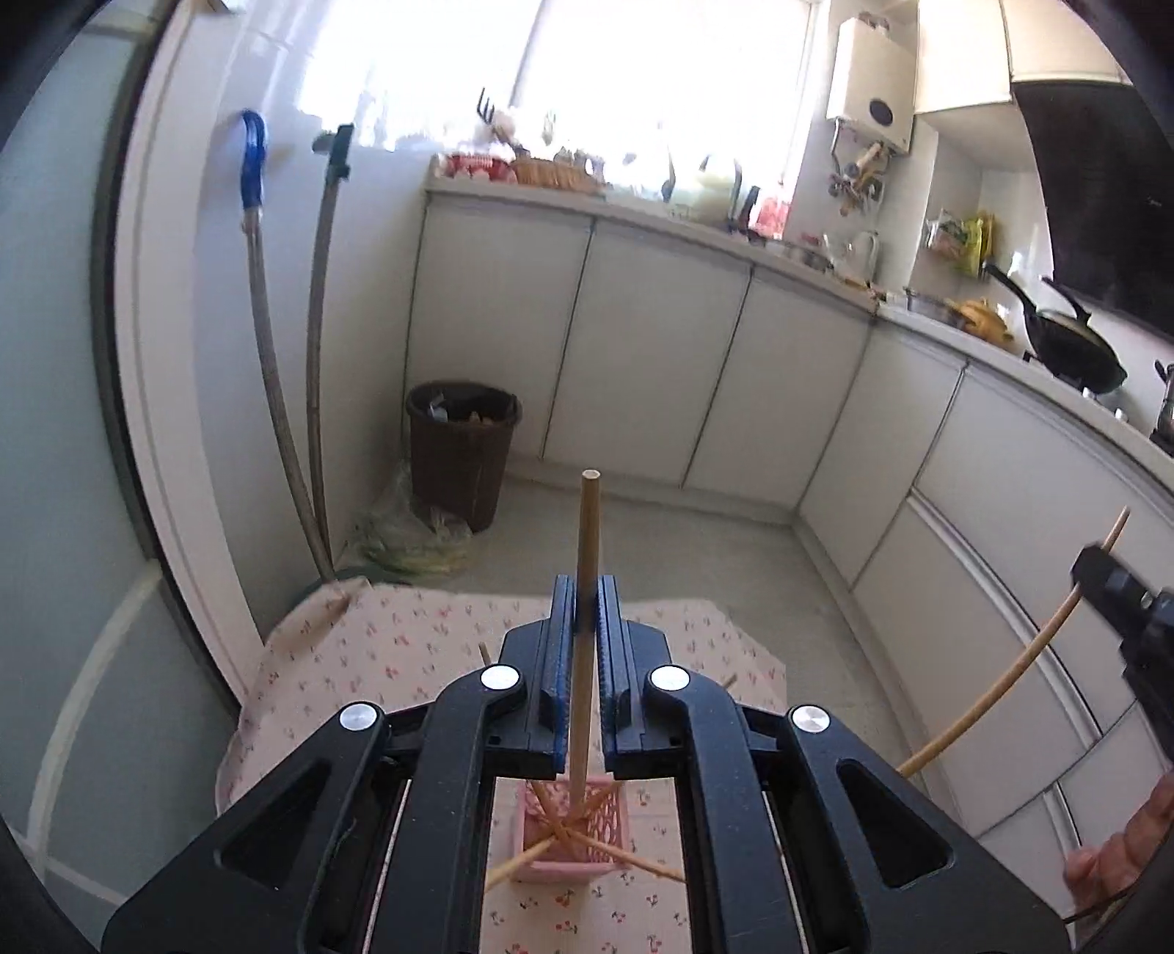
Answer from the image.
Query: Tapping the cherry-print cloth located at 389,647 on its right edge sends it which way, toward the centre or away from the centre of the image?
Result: Away from the centre.
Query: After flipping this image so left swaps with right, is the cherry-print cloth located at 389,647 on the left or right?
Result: Right.
